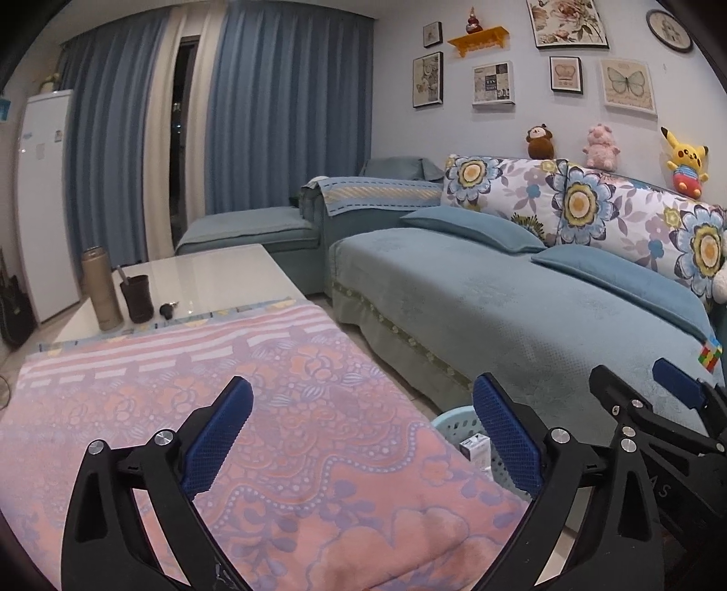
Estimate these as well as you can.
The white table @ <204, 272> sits 0.79 m from the camera.
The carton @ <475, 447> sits 0.45 m from the camera.
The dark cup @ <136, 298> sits 0.46 m from the camera.
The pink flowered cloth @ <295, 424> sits 0.29 m from the camera.
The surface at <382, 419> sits 0.30 m from the camera.
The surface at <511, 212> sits 1.01 m from the camera.
